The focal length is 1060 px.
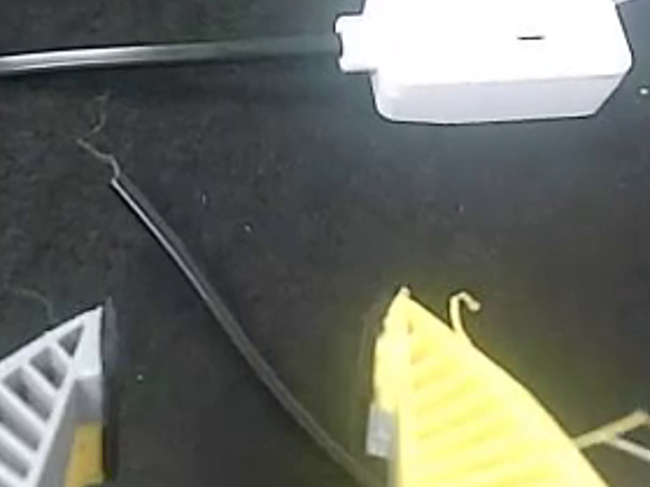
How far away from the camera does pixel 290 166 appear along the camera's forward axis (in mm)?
211

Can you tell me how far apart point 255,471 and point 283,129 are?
2.73 inches

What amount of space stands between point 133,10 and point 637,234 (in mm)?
113

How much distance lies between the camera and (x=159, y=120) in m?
0.21

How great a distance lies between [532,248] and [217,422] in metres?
0.07

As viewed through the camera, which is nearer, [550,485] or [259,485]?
[550,485]

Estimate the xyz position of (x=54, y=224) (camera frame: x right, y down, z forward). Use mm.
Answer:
(-51, -3, 195)

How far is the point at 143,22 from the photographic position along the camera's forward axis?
219 millimetres

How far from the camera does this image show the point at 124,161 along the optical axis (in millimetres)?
204

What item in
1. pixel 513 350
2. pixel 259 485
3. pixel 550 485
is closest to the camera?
pixel 550 485

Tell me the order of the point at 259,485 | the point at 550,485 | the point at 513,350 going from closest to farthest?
the point at 550,485 < the point at 259,485 < the point at 513,350

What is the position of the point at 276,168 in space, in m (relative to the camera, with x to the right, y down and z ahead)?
(-0.010, -0.015, 0.210)

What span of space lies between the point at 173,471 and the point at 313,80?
0.09 metres

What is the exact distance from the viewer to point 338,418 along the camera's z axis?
19.2 cm

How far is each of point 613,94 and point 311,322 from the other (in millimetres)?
88

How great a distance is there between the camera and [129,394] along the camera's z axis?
18.5cm

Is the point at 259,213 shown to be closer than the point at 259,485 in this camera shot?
No

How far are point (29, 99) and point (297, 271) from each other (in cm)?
6.3

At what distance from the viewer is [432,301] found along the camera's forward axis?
0.20 meters

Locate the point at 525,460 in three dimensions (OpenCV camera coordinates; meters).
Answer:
(0.018, 0.019, 0.099)

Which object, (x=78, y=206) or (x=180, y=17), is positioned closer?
(x=78, y=206)

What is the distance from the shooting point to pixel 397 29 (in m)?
0.21

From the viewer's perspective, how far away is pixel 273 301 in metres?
0.20
